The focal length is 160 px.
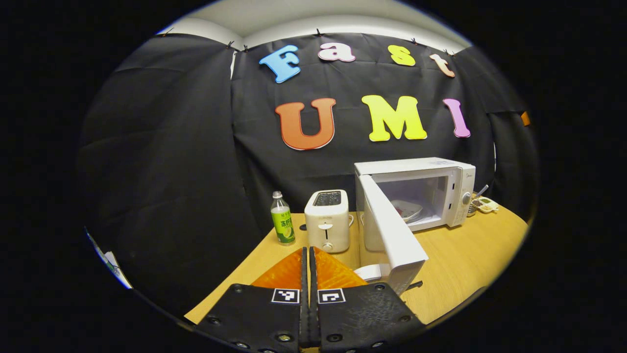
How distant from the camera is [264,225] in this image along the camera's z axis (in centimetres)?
82.6

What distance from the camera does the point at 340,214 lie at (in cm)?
37.7

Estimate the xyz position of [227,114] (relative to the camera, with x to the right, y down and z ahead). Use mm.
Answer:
(-435, -366, 651)

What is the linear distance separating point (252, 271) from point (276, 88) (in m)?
0.919

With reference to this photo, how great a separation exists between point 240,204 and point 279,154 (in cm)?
35.2

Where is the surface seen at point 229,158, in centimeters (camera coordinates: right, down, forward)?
(-40.3, -11.1, 67.9)

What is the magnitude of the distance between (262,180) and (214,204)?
28.7cm

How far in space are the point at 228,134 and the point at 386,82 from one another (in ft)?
2.957

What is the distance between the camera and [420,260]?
0.076 metres

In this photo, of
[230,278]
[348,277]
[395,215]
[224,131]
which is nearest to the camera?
[348,277]

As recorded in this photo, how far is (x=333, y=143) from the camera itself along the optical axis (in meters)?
0.730

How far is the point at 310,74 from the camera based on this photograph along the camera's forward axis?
677 millimetres

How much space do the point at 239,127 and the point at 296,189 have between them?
0.479 m

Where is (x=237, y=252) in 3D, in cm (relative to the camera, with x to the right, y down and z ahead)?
(-40.1, 45.0, 67.8)

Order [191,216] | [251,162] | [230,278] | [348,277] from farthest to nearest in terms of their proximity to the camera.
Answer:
1. [251,162]
2. [191,216]
3. [230,278]
4. [348,277]

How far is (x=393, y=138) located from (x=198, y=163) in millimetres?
934

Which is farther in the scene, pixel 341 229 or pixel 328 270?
pixel 341 229

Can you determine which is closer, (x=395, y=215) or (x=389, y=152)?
(x=395, y=215)

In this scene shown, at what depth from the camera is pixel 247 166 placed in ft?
2.505

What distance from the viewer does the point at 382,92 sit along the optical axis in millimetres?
662

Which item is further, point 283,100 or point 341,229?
point 283,100

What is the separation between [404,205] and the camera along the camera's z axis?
20.35 inches

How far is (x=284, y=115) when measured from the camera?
28.41 inches
